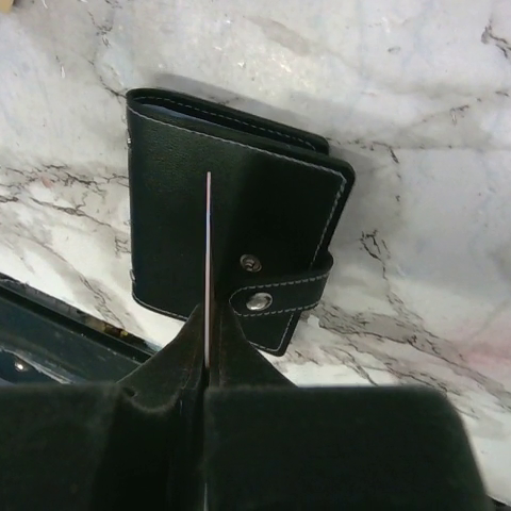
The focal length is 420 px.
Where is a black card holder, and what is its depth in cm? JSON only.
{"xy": [280, 191], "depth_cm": 13.4}
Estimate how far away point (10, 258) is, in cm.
25.7
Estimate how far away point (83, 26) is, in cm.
14.6
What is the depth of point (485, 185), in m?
0.13
